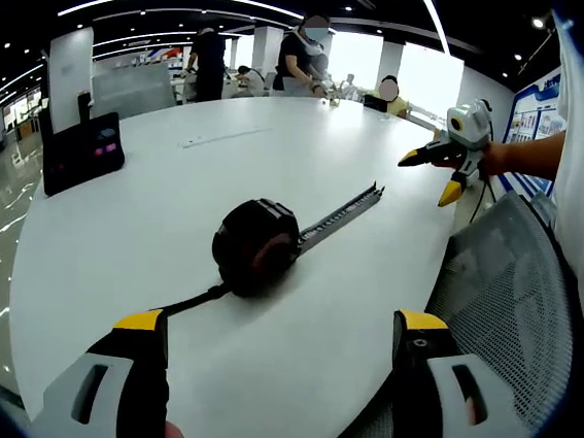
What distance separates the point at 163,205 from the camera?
0.30m

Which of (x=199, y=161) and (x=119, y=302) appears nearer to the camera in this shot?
(x=119, y=302)

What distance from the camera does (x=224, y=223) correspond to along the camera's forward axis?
18.4cm

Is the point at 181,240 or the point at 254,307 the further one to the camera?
the point at 181,240

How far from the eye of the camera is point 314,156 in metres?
0.53

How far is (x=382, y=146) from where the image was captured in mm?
716

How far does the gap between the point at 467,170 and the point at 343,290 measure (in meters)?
0.28

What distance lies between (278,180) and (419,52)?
19.697ft

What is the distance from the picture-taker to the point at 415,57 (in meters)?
3.64

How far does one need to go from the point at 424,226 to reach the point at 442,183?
0.32 meters

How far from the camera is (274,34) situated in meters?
4.52

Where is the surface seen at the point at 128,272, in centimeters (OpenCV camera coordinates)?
(-19.5, 6.6, 20.1)

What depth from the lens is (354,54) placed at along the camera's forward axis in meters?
4.55

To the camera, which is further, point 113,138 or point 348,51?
point 348,51

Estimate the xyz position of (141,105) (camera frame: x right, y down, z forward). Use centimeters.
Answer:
(-76.7, -57.3, 80.5)

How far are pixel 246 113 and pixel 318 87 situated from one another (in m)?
0.90

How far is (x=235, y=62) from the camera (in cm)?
548.4
